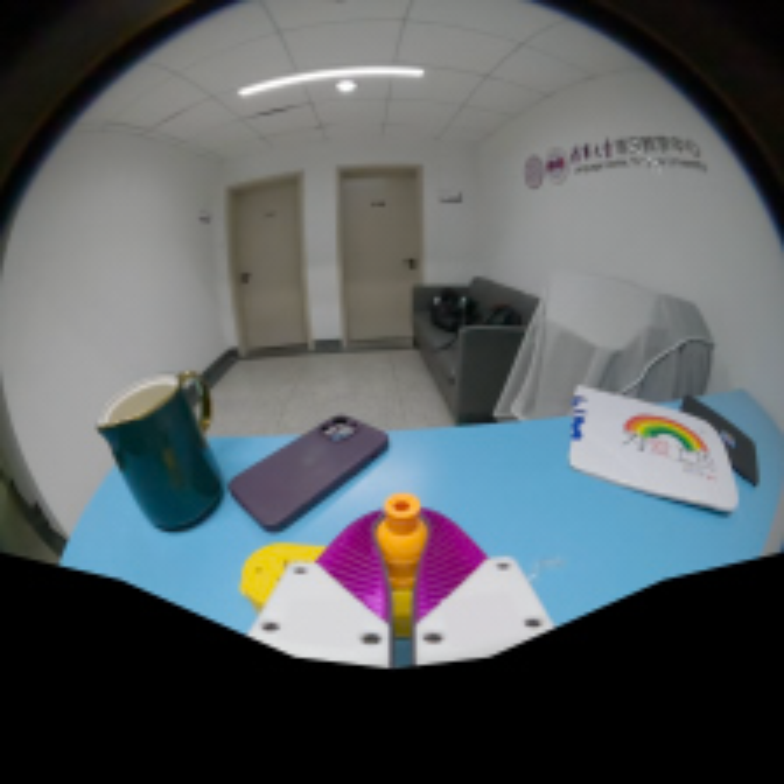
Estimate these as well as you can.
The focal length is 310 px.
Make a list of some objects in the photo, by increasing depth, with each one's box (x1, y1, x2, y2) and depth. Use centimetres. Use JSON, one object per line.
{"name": "yellow plastic object", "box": [238, 542, 326, 609], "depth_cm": 15.3}
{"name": "dark green pitcher", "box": [98, 371, 224, 532], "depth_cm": 18.1}
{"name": "purple smartphone", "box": [228, 416, 388, 532], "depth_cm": 25.3}
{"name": "gray sofa", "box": [413, 276, 539, 424], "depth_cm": 158.9}
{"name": "black bag", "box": [480, 304, 522, 326], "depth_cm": 198.5}
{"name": "black bag", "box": [430, 287, 476, 332], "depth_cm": 242.8}
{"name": "beige door", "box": [340, 168, 420, 340], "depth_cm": 285.8}
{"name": "beige door", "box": [231, 178, 308, 350], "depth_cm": 316.8}

